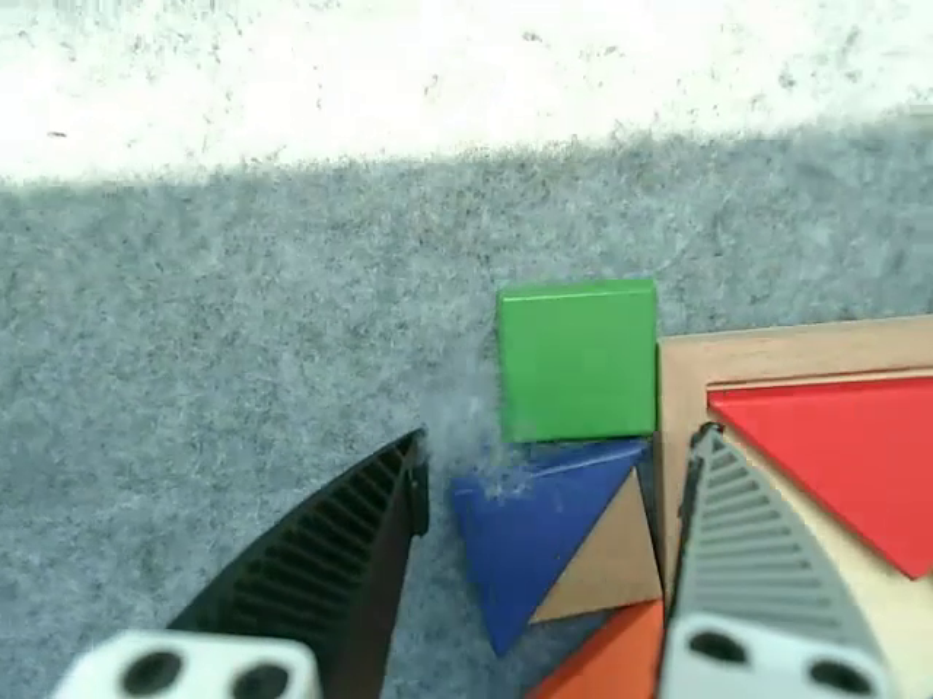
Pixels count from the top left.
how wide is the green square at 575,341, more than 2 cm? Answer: Yes.
